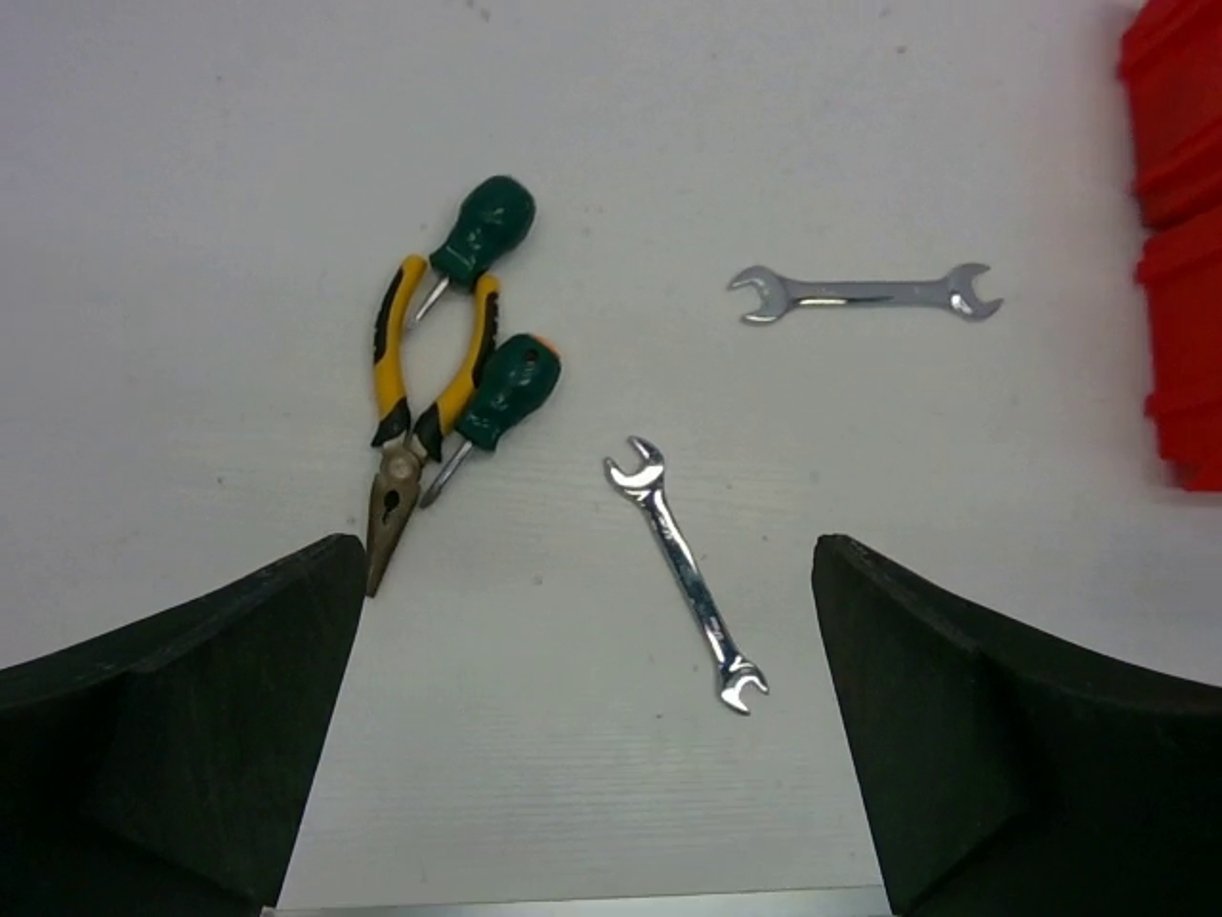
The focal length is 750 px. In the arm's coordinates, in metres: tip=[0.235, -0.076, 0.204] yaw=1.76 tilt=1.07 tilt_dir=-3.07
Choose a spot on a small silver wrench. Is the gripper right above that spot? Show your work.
Small silver wrench: at (642, 488)
Where the gripper would land: (514, 579)
Offset right in the image ≈ 0.064 m
Offset up in the image ≈ 0.046 m
Image right, in the arm's axes = (cos(yaw), sin(yaw)) = (cos(1.76), sin(1.76)) = (-0.188, 0.982)
Image up, in the arm's axes = (-sin(yaw), cos(yaw)) = (-0.982, -0.188)
Move = offset right × image right + offset up × image up = 0.064 × (-0.188, 0.982) + 0.046 × (-0.982, -0.188) = (-0.057, 0.054) m
New position = tip + move = (0.235, -0.076) + (-0.057, 0.054) = (0.178, -0.022) m
Length of the move = √((-0.057)² + 0.054²) = 0.079 m
Lined up (within 0.02 m)? 0.079 ≥ 0.02, so no
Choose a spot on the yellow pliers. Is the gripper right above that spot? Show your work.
Yellow pliers: at (409, 444)
Where the gripper would land: (514, 579)
Offset right in the image ≈ -0.050 m
Offset up in the image ≈ 0.062 m
Image right, in the arm's axes = (cos(yaw), sin(yaw)) = (cos(1.76), sin(1.76)) = (-0.188, 0.982)
Image up, in the arm's axes = (-sin(yaw), cos(yaw)) = (-0.982, -0.188)
Move = offset right × image right + offset up × image up = -0.050 × (-0.188, 0.982) + 0.062 × (-0.982, -0.188) = (-0.051, -0.061) m
New position = tip + move = (0.235, -0.076) + (-0.051, -0.061) = (0.184, -0.137) m
Length of the move = √((-0.051)² + (-0.061)²) = 0.080 m
Lined up (within 0.02 m)? 0.080 ≥ 0.02, so no
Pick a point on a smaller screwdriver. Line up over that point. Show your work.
Smaller screwdriver: at (520, 381)
Where the gripper would land: (514, 579)
Offset right in the image ≈ -0.001 m
Offset up in the image ≈ 0.090 m
Image right, in the arm's axes = (cos(yaw), sin(yaw)) = (cos(1.76), sin(1.76)) = (-0.188, 0.982)
Image up, in the arm's axes = (-sin(yaw), cos(yaw)) = (-0.982, -0.188)
Move = offset right × image right + offset up × image up = -0.001 × (-0.188, 0.982) + 0.090 × (-0.982, -0.188) = (-0.088, -0.018) m
New position = tip + move = (0.235, -0.076) + (-0.088, -0.018) = (0.147, -0.094) m
Length of the move = √((-0.088)² + (-0.018)²) = 0.090 m
Already lined up (within 0.02 m)? 0.090 ≥ 0.02, so no
